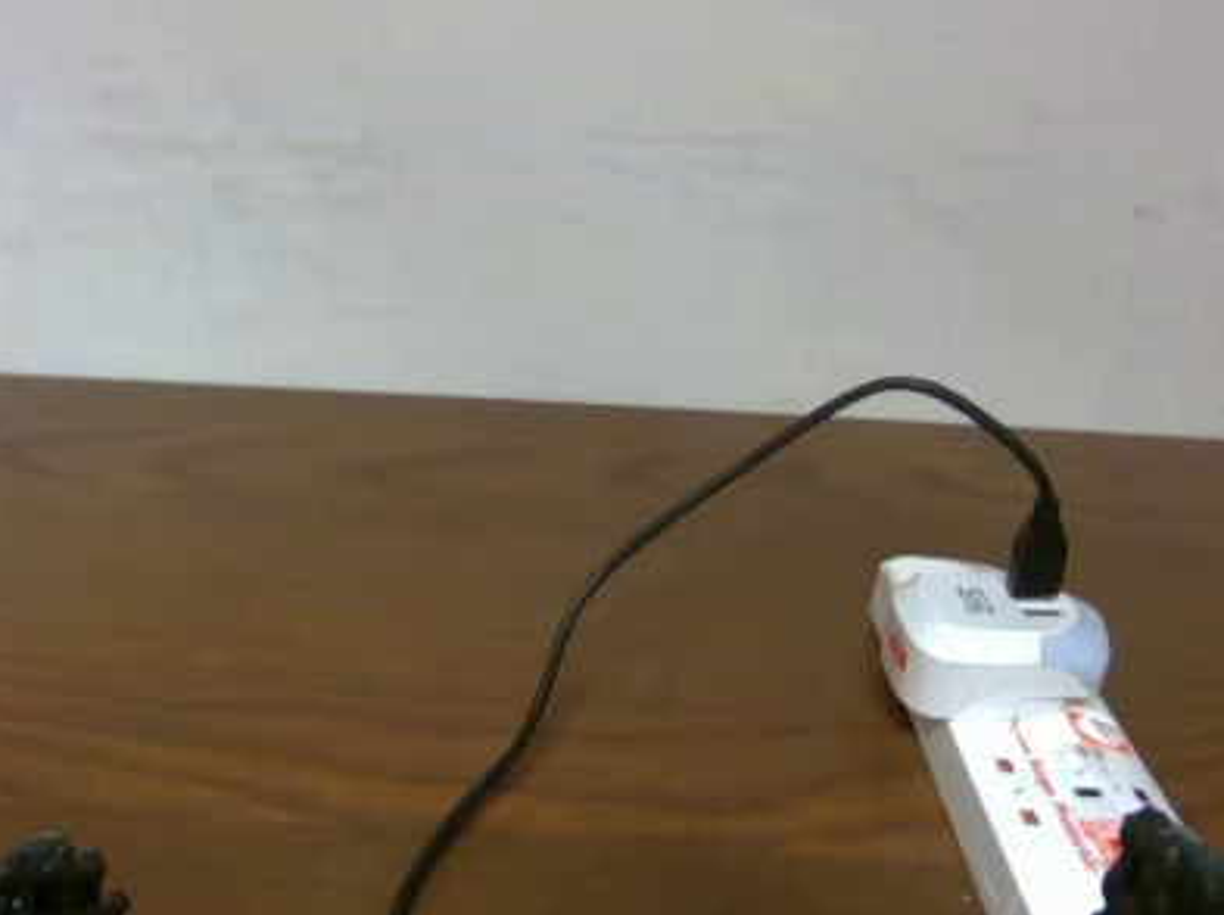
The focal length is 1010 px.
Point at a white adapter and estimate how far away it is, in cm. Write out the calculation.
Pixel: (998, 658)
Edge pixels: (951, 823), (1133, 749)
Apparent size = √((1133 − 951)² + (823 − 749)²) = 196 px
Actual size ≈ 6.4 cm
Depth = focal length × actual size / apparent size = 1010 × 6.4 / 196 = 33.0 cm
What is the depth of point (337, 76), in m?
0.535
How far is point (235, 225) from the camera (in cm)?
57.5
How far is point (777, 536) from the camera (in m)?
0.490
